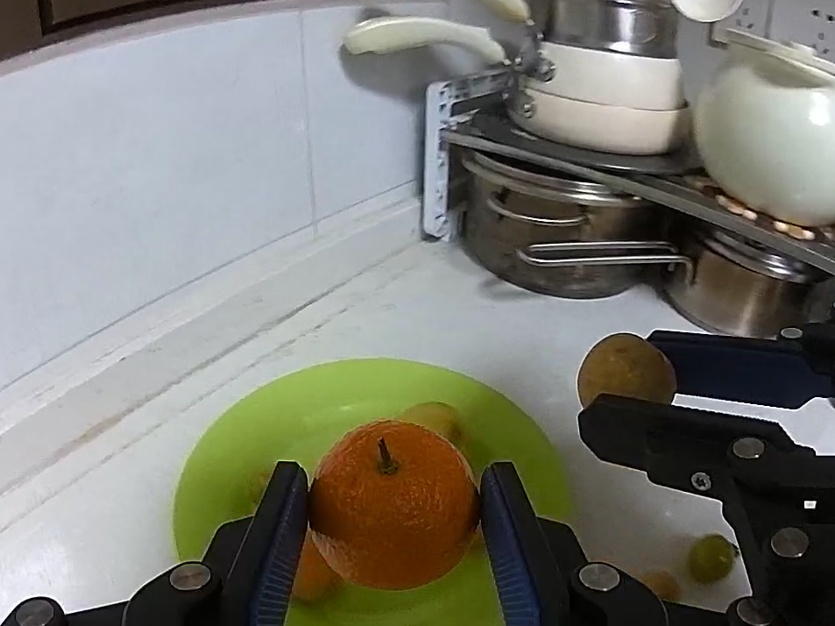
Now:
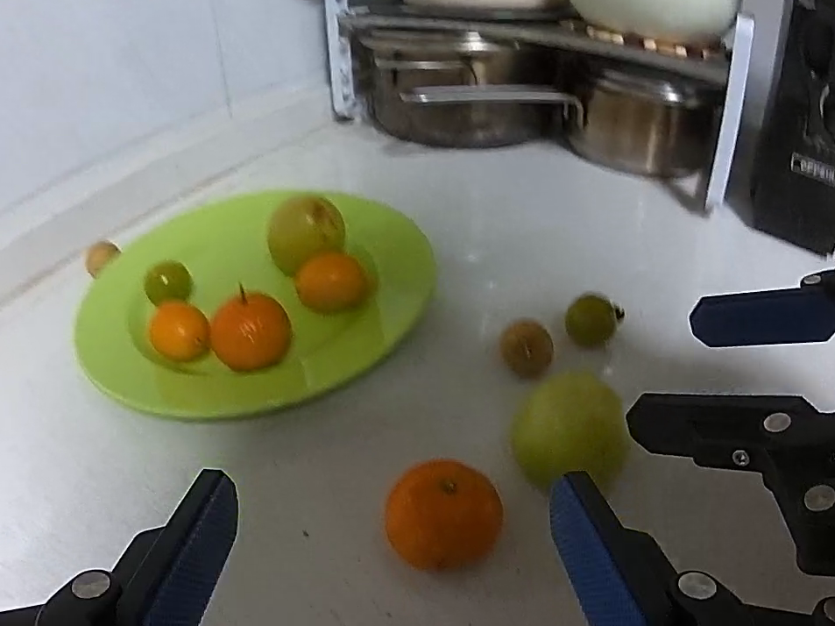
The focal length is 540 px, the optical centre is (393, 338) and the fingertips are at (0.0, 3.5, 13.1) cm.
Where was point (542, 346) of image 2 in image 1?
[669, 589]
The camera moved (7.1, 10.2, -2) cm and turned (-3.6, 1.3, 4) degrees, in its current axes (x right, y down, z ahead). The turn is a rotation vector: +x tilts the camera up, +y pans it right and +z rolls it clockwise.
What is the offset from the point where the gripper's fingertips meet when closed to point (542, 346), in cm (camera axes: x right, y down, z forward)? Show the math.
Match in image 1: (669, 589)
Lens distortion: too large to triangulate
Depth by eye ≈ 25.0 cm
Right of the camera ≈ 7.1 cm
Down from the camera ≈ 0.4 cm
From the fingertips = (right, down, depth) - fingertips = (7.1, 0.4, 25.0) - (0.0, 3.5, 13.1) = (7.1, -3.1, 11.9) cm
Between the fingers? no
